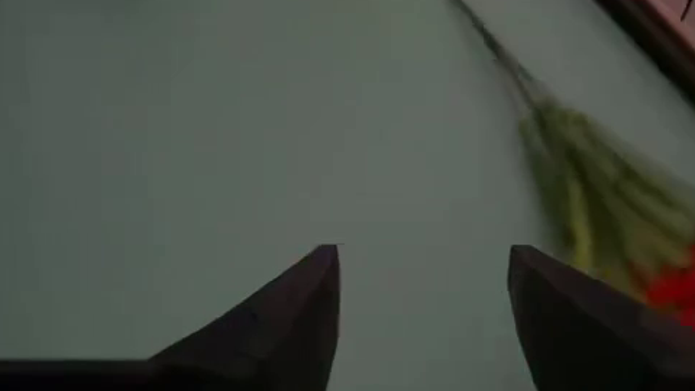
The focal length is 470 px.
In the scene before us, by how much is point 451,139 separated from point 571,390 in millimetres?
245

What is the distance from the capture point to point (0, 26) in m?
0.418

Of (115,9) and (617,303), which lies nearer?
(617,303)

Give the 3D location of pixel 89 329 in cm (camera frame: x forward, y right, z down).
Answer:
(29.8, -15.5, 8.1)

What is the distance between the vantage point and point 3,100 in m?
0.385

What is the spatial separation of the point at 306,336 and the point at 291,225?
228mm

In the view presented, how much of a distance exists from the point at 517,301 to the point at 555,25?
0.300 meters

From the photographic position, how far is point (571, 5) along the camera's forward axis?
0.336 m

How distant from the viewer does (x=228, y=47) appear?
0.373 m

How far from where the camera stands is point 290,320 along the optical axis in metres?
0.070

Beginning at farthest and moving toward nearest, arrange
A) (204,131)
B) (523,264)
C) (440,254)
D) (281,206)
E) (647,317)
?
(204,131)
(281,206)
(440,254)
(523,264)
(647,317)

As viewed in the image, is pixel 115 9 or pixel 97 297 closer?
pixel 97 297

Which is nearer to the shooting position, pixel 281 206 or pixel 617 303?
pixel 617 303

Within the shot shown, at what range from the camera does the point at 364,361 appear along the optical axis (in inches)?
10.38

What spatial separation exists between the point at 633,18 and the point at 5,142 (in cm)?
46.7

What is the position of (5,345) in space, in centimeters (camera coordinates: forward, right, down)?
(30.3, -20.7, 9.1)

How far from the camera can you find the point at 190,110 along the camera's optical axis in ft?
1.156

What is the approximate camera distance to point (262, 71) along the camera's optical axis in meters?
0.357

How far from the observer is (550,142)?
0.936 feet

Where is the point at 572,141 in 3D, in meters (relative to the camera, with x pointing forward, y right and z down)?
(0.277, 0.138, -0.033)

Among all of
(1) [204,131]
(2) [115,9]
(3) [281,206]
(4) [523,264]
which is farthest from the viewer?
(2) [115,9]

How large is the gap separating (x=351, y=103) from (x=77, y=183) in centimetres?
19.9

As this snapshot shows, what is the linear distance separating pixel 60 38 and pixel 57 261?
19.8 centimetres
